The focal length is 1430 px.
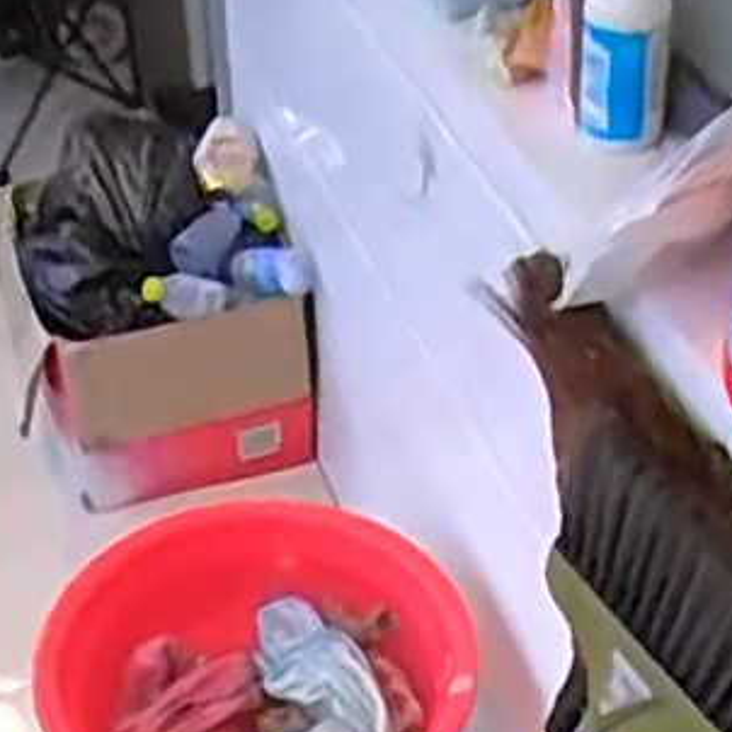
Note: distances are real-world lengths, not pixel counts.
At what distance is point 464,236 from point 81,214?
59.6 centimetres

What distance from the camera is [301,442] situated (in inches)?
88.10

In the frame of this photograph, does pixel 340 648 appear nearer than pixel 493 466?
Yes

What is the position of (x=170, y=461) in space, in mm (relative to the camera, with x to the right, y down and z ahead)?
(-303, 149, 2218)

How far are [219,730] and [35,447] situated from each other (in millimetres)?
845

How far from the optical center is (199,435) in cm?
218.1

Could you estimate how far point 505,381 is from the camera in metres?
2.402

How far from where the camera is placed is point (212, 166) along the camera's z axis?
2.135m

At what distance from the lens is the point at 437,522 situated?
250.1 cm

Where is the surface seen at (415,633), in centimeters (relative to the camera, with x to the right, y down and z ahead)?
(5.8, 31.1, 164.5)

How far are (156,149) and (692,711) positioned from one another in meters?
1.413

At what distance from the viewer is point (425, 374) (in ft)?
7.819

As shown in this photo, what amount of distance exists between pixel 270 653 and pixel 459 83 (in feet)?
2.112

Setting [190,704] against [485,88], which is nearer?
[485,88]

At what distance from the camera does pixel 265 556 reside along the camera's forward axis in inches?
64.68

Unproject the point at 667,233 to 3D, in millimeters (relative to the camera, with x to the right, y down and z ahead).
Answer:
(215, -93, 1031)

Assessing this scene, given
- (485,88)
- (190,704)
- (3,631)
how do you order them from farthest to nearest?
(3,631)
(190,704)
(485,88)

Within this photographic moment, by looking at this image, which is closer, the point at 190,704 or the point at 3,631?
the point at 190,704

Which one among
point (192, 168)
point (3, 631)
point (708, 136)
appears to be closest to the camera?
point (708, 136)

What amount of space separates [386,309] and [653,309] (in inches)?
48.02

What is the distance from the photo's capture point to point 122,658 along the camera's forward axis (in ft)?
5.146

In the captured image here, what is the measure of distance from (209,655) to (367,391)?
2.847ft

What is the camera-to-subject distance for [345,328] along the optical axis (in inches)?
91.25
